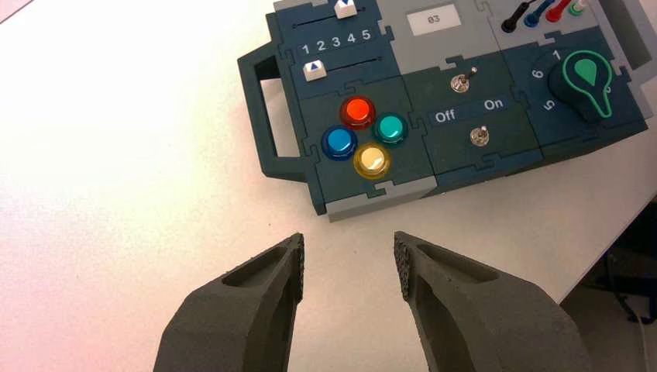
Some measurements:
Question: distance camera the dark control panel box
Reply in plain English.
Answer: Around 0.313 meters.

